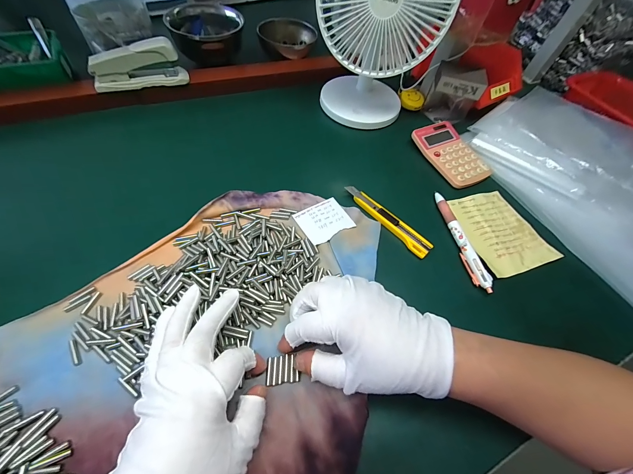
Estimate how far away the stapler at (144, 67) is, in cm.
40.0
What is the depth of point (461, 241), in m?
0.34
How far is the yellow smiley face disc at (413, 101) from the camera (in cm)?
49.3
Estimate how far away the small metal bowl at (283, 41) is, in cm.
52.2
